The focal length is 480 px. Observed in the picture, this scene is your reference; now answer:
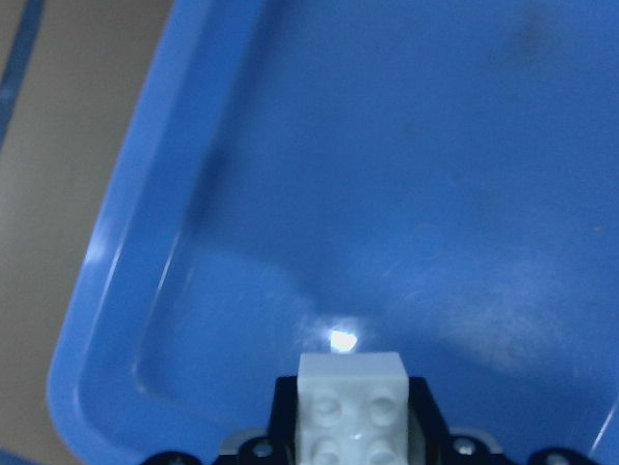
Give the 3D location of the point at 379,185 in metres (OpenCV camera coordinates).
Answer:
(0.030, -0.020, 0.205)

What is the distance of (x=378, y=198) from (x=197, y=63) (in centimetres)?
9.3

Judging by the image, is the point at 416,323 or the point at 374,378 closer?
the point at 374,378

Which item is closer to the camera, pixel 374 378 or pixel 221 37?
pixel 374 378

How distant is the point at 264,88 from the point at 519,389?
0.575ft

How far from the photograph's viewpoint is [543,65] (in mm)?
194

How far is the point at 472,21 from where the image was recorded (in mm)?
194

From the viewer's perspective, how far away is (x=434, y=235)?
207 mm

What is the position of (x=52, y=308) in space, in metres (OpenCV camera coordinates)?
(-0.122, 0.036, 0.230)

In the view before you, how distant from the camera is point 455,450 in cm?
11.1

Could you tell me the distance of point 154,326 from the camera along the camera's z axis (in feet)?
0.73

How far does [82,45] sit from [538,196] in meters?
0.21

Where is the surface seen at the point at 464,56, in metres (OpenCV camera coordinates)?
(0.064, -0.073, 0.196)

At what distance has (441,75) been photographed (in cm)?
19.7

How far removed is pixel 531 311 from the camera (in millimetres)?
209

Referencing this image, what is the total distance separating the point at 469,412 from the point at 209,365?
12.2cm

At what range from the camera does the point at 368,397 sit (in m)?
0.13

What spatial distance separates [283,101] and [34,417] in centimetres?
19.7

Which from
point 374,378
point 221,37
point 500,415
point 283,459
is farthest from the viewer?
point 500,415

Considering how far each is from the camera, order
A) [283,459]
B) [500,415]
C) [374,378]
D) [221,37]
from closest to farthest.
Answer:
1. [283,459]
2. [374,378]
3. [221,37]
4. [500,415]

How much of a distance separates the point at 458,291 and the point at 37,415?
21.2 cm

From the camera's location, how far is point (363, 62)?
0.20m
